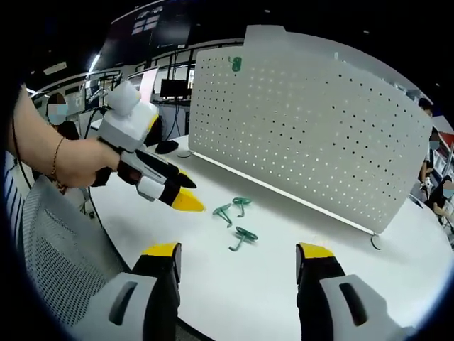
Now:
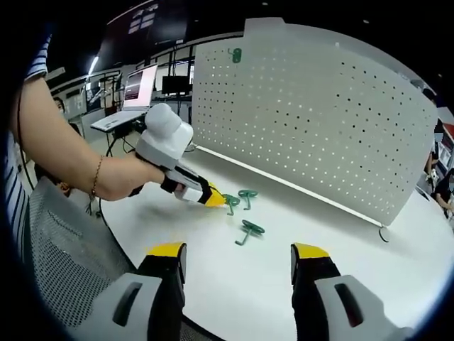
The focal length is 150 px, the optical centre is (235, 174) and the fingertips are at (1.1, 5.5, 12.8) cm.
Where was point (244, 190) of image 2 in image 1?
[238, 197]
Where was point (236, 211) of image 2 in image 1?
[231, 218]
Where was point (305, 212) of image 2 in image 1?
[298, 220]
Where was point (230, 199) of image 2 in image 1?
[224, 207]
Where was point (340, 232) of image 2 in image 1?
[333, 240]
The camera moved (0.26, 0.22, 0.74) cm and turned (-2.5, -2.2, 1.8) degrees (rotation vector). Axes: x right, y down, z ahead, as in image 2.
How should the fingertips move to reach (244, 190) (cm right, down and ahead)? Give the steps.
In image 1: (238, 197)
Lens distortion: small
Without the rotation = (238, 197) rotated by (2.5, 2.2, -1.8) degrees = (244, 190)
Shift in x = 244 - 244 = 0 px, too small to triangulate
Depth ≈ 32.8 cm
Right of the camera = (x - centre x) * depth / focal length = (244 - 235) * 32.8 / 150 = 2.0 cm
Down from the camera = (y - centre y) * depth / focal length = (190 - 174) * 32.8 / 150 = 3.5 cm
From the fingertips = (right, down, depth) - fingertips = (2.0, 3.5, 32.8) - (1.1, 5.5, 12.8) = (0.9, -2.0, 20.0) cm
Between the fingers? no
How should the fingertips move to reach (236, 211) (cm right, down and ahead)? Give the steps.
In image 1: (231, 218)
Lens distortion: small
Without the rotation = (231, 218) rotated by (2.5, 2.2, -1.8) degrees = (238, 211)
Shift in x = 238 - 236 = 2 px, too small to triangulate
Depth ≈ 29.6 cm
Right of the camera = (x - centre x) * depth / focal length = (236 - 235) * 29.6 / 150 = 0.2 cm
Down from the camera = (y - centre y) * depth / focal length = (211 - 174) * 29.6 / 150 = 7.3 cm
From the fingertips = (right, down, depth) - fingertips = (0.2, 7.3, 29.6) - (1.1, 5.5, 12.8) = (-0.9, 1.8, 16.8) cm
Between the fingers? no
